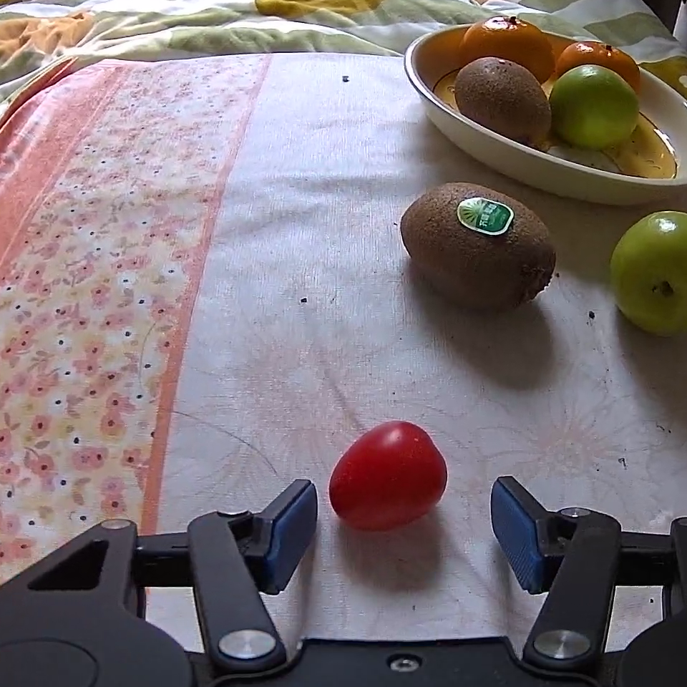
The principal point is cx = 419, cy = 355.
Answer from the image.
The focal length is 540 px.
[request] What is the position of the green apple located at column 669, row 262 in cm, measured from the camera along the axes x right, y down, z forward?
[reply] [10.4, -4.3, 18.9]
